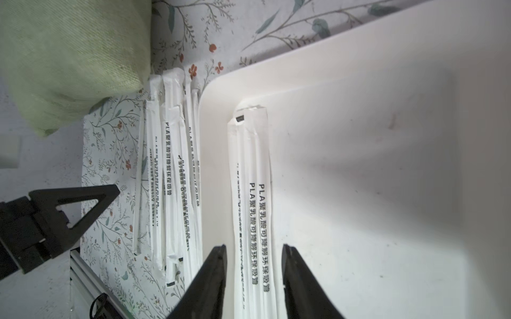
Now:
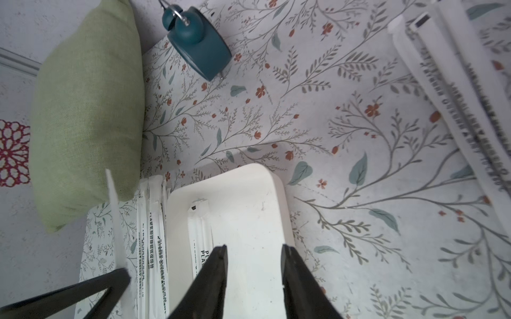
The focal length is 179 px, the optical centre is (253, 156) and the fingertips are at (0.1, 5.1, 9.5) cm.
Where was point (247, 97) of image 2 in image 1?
out of view
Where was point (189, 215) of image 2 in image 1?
[230, 130]
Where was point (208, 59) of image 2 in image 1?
out of view
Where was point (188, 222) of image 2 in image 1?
[228, 140]
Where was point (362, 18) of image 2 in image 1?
out of view
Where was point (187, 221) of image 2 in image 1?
[226, 138]
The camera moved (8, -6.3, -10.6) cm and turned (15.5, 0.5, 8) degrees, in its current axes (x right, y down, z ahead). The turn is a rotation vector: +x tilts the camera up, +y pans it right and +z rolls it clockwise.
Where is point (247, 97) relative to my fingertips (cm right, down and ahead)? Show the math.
Match in image 1: out of view, so can't triangulate
Depth ~ 27.5 cm
Right of the camera ~ -0.9 cm
Down from the camera ~ -8.4 cm
Offset = (right, down, depth) - fingertips = (-0.9, -8.4, 27.5) - (0.1, 5.1, 9.5) = (-1.0, -13.5, 18.0) cm
Is that point where the fingertips would close? no
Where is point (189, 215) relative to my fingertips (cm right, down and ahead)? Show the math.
Match in image 1: (230, 130)
Lens distortion: small
Without the rotation = (230, 130) rotated by (-15.5, -0.5, -8) degrees = (228, 182)
Disparity in x = 228 - 189 = 39 px
Pixels from centre = 228 - 253 = -25 px
Depth = (focal length * move right - pixels from centre * move ahead) / disparity = (179 * 8 - (-25) * (-10.6)) / 39 = (1432 - 265) / 39 = 1167 / 39 = 29.9 cm
Right of the camera ~ -10.7 cm
Down from the camera ~ 9.4 cm
Offset = (right, down, depth) - fingertips = (-10.7, 9.4, 29.9) - (0.1, 5.1, 9.5) = (-10.8, 4.3, 20.4) cm
Is that point where the fingertips would close? no
